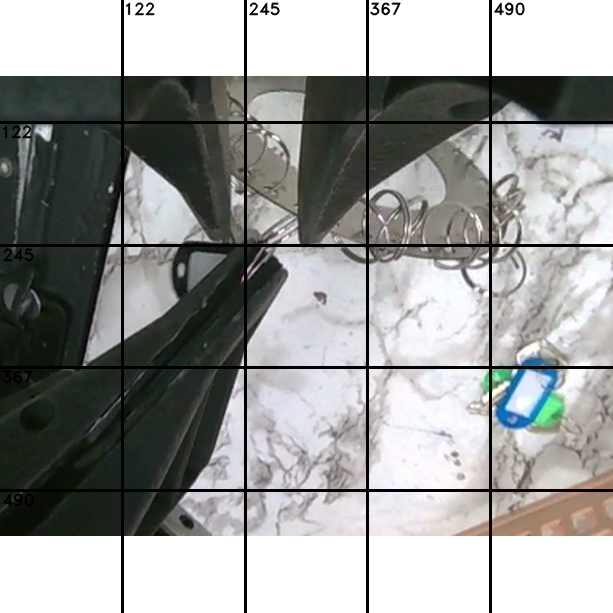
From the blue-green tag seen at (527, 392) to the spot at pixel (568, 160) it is 133 mm.
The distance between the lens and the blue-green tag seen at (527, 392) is 376 mm.
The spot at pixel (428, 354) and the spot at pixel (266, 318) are 101 mm apart.
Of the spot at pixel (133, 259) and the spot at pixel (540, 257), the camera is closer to the spot at pixel (540, 257).
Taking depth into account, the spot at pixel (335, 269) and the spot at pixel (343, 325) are 38 mm apart.
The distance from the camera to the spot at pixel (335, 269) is 373 mm.
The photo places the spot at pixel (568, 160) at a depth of 319 mm.
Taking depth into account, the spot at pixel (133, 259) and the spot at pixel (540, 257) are 242 mm apart.
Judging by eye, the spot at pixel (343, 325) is 390 mm from the camera.
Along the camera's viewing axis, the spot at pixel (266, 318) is 400 mm out.
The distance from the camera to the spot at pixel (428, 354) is 387 mm.
